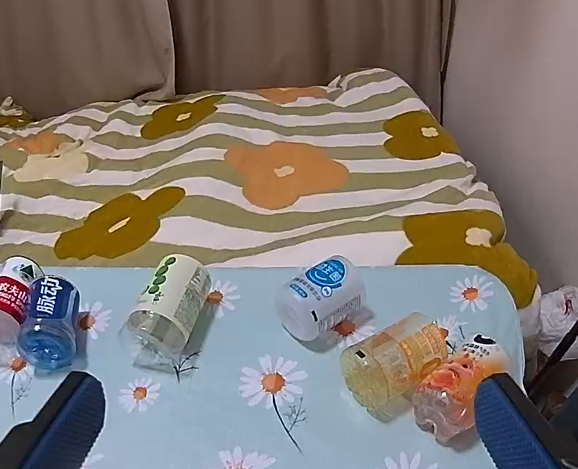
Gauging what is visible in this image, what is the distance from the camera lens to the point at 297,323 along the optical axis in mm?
415

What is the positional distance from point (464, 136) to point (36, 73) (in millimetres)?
1637

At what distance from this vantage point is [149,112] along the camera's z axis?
1.397m

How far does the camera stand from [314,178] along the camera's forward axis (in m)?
1.015

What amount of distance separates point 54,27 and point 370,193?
1318 mm

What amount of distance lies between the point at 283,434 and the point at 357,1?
1.520 m

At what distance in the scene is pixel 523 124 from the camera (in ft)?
3.163

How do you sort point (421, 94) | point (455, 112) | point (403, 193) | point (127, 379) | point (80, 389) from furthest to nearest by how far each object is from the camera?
1. point (421, 94)
2. point (455, 112)
3. point (403, 193)
4. point (127, 379)
5. point (80, 389)

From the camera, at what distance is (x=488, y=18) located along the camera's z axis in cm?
105.8

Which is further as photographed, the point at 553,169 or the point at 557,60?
the point at 553,169

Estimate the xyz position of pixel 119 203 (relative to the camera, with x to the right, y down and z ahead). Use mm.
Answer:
(-401, -76, 990)

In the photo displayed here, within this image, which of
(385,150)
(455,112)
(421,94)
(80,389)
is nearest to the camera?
(80,389)

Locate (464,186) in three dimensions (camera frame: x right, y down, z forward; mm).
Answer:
(380, -107, 898)

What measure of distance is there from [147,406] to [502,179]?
1073mm

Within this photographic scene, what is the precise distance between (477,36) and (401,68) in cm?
40.6

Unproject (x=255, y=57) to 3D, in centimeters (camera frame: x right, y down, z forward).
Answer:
(-12.2, -65.2, 152.9)

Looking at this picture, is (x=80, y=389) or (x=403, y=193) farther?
(x=403, y=193)

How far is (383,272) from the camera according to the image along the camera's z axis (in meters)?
0.507

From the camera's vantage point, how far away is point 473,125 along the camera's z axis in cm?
127.2

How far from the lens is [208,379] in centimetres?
40.1

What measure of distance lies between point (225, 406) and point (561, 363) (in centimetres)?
75.9

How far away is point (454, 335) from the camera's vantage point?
428mm

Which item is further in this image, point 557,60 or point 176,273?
point 557,60
